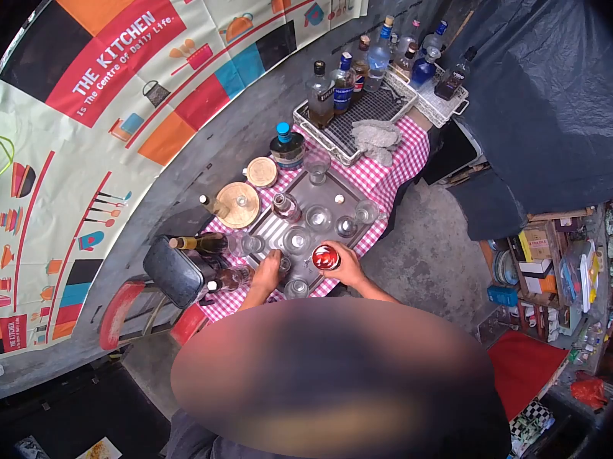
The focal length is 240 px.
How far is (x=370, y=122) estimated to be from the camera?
0.67 m

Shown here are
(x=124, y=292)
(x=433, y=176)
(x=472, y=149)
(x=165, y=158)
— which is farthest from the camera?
(x=433, y=176)

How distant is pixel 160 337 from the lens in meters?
1.44

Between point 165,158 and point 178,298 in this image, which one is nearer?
point 165,158

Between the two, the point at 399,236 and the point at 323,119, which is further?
the point at 399,236

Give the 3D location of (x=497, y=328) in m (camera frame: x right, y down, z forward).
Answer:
(1.686, 0.889, 1.424)

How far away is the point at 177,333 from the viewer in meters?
1.07

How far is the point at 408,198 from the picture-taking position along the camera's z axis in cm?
153.3

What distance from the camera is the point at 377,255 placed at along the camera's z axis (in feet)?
4.96

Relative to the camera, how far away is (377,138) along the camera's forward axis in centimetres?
64.4

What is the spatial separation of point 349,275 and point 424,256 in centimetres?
114.9

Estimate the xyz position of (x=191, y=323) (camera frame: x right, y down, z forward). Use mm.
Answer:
(-602, 499, 1064)

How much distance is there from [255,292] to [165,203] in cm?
34.8

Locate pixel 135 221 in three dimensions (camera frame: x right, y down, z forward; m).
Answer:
(-0.440, -0.018, 0.489)

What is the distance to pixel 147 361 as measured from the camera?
56.30 inches

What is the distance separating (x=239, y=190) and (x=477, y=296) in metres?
1.93

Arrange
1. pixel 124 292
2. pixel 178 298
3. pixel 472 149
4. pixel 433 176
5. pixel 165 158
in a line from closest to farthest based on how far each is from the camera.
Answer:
pixel 165 158 < pixel 178 298 < pixel 124 292 < pixel 472 149 < pixel 433 176

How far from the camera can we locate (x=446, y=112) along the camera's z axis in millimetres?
783

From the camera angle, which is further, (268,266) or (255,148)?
(255,148)

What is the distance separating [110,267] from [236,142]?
0.54 metres

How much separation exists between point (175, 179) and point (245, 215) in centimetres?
29.2

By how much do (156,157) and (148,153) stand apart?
0.095 feet

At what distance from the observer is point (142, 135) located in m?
0.34
